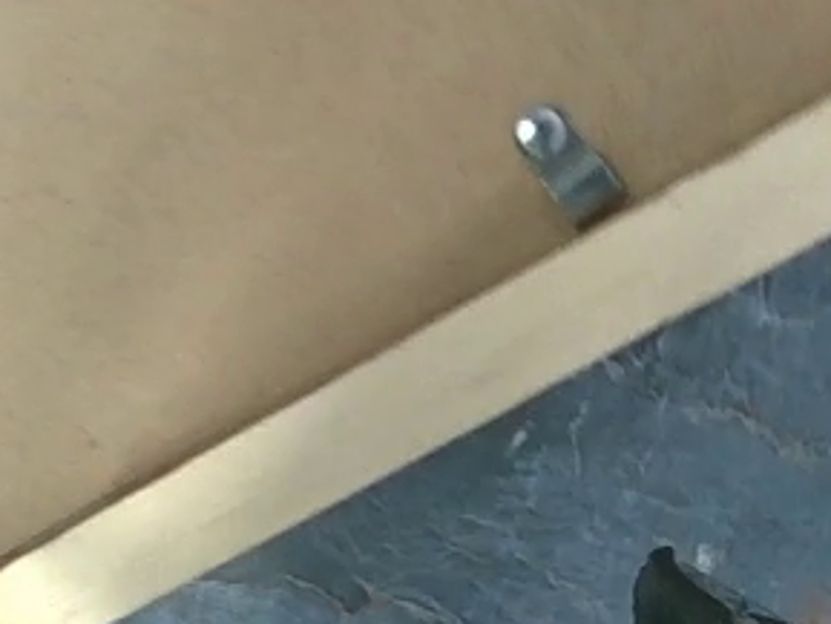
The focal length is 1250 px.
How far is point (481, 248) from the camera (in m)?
0.172
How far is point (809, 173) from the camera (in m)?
0.155
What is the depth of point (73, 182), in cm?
17.7
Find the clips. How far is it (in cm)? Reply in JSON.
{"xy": [567, 168], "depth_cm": 16.6}
